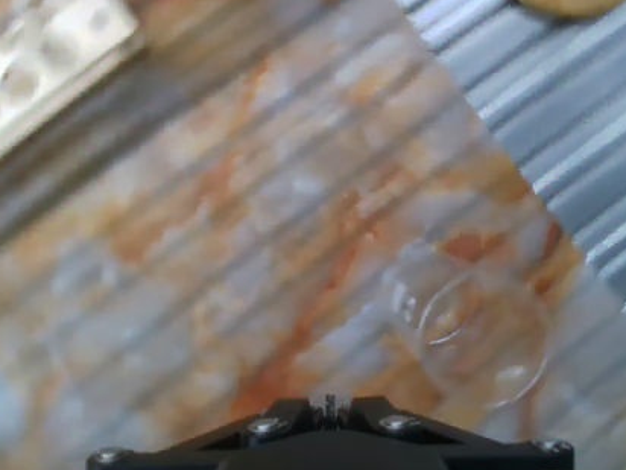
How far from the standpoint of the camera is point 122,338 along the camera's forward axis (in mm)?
553

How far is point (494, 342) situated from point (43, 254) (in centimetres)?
37.7

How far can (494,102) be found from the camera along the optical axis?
56.3cm

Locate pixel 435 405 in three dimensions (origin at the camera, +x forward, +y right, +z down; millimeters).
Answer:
(598, 107, 148)

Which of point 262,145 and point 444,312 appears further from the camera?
point 444,312

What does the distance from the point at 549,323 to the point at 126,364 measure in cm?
36.0

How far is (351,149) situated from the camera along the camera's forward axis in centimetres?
55.2

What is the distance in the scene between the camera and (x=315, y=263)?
22.21 inches

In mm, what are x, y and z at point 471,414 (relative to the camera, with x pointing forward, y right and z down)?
(604, 140, 158)

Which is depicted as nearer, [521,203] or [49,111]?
[49,111]

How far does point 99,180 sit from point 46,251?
68 mm

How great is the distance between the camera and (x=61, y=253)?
0.54 meters

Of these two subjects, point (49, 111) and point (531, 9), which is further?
point (531, 9)

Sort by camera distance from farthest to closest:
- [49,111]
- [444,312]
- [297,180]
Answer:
[444,312] → [297,180] → [49,111]

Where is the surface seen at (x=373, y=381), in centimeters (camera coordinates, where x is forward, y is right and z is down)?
(58.7, 5.1, 12.4)

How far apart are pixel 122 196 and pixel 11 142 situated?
0.09 m

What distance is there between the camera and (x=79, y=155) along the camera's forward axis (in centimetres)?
52.6

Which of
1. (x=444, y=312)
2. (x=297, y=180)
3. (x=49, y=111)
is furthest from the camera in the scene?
(x=444, y=312)

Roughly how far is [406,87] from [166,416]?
1.081ft

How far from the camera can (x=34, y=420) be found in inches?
21.82

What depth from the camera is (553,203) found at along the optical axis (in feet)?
1.92

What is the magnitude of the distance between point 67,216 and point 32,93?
94mm

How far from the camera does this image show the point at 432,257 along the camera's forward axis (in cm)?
57.7
